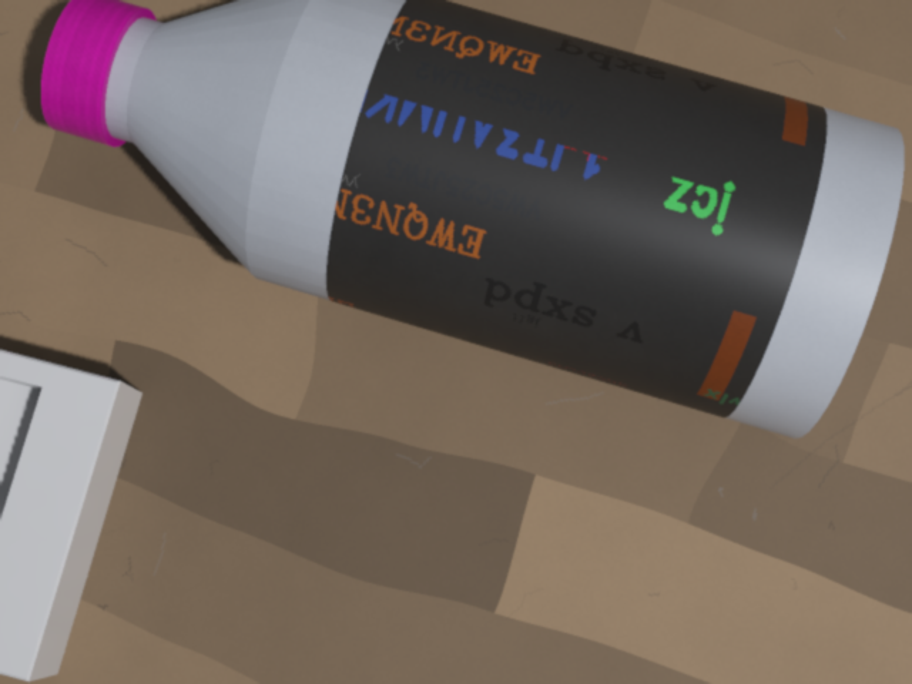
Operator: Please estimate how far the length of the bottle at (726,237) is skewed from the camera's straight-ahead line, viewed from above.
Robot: 70°
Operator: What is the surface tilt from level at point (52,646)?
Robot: 90°
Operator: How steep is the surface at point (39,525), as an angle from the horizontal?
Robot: 0°
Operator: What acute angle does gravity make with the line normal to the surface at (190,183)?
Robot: 66°
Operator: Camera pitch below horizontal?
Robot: 80°
